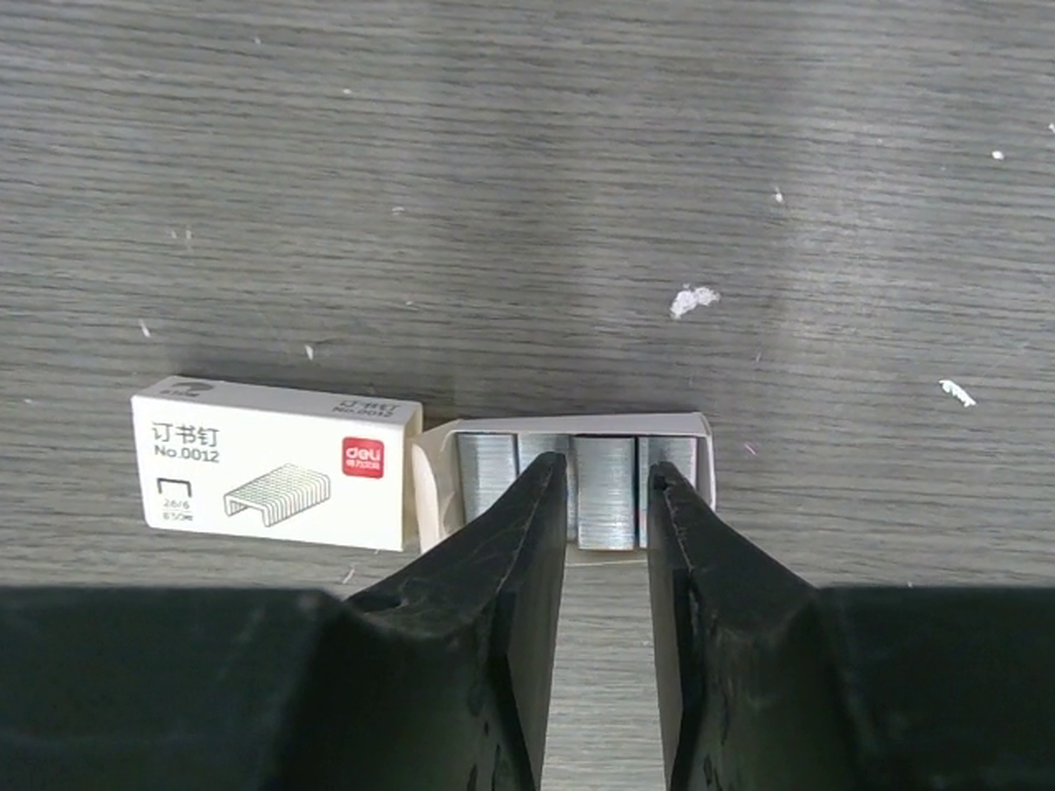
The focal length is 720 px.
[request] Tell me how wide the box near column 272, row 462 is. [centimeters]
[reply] Something like 3.1cm.
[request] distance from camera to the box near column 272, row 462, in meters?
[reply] Looks like 0.143m.
